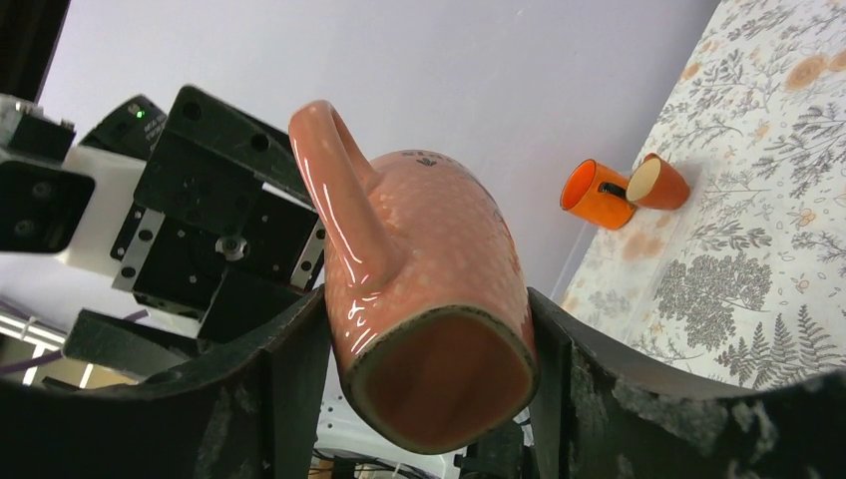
(1) Suppose the smaller brown cup near (659, 190) and the mug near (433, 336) swapped positions. From the camera's view, which side of the smaller brown cup near (659, 190) would the mug sit on, right or left?
Solution: Right.
(2) Suppose the mug gets packed so it sits right over the small orange cup near (595, 202). In the photo, does the mug move left or right?
Solution: Right.
(3) Moving straight at a fixed speed, which of the mug or the smaller brown cup near (659, 190) would take the camera fewer seconds to touch?
Solution: The mug.
(4) With fake shallow focus locked on the nearest part of the scene, which of the mug or the small orange cup near (595, 202) would look softer?
Solution: The small orange cup.
